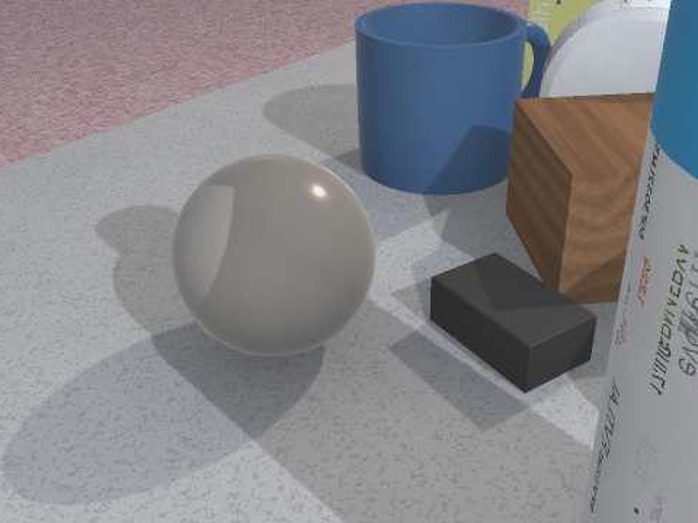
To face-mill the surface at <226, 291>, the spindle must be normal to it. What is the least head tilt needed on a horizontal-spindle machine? 13°
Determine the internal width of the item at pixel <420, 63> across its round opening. 7 centimetres
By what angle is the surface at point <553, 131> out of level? 0°
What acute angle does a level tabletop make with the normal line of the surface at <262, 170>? 82°
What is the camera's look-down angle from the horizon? 31°
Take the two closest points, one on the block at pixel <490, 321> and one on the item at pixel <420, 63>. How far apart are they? 8 centimetres
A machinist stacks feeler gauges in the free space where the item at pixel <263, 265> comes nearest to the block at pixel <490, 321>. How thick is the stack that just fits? 2 centimetres
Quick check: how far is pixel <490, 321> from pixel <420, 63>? 14 centimetres
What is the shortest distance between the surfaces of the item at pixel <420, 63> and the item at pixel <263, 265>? 9 centimetres
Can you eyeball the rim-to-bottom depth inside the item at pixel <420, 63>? 7 centimetres
